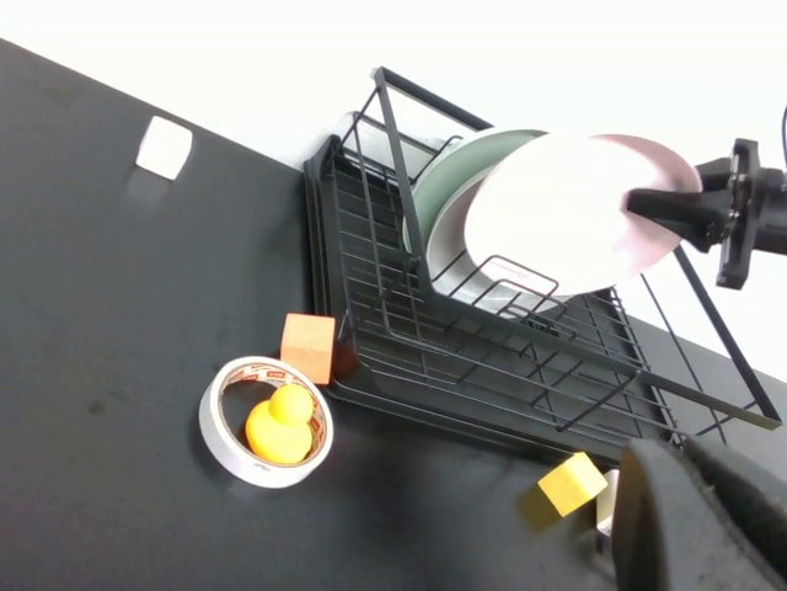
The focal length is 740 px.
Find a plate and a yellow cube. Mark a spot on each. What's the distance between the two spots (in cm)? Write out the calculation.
Plate: at (547, 212), depth ≈ 65.0 cm
Yellow cube: at (574, 483), depth ≈ 64.1 cm
Difference in the image plane ≈ 23.5 cm
Depth difference = 65.0 - 64.1 = 0.9 cm
Total distance = √(difference in the image plane² + depth difference²) = √(23.5² + 0.9²) = 23.5 cm
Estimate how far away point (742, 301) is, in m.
1.038
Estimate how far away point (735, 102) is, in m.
0.788
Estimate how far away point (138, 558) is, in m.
0.418
